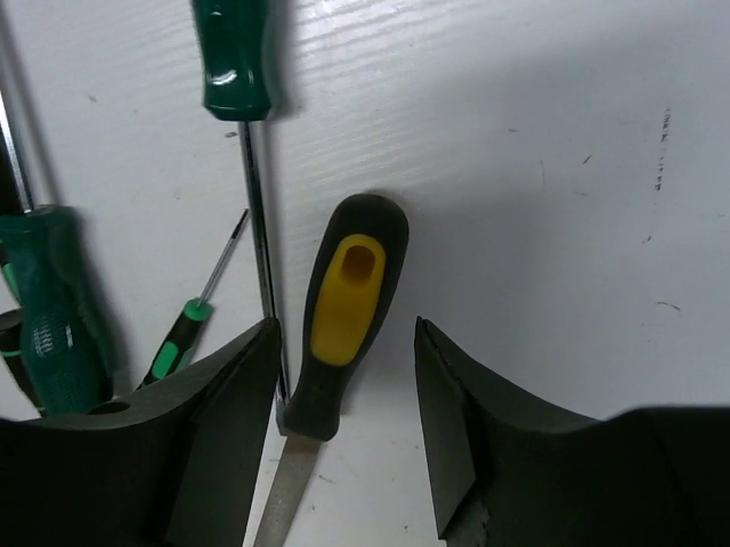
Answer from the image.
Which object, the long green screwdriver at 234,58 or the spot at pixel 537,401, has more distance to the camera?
the long green screwdriver at 234,58
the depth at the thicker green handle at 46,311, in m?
0.174 m
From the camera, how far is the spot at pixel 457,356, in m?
0.111 m
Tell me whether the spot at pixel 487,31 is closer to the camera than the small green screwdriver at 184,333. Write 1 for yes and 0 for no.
1
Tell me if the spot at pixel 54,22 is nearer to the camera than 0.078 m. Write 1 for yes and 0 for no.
0
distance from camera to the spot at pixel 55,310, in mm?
175 mm
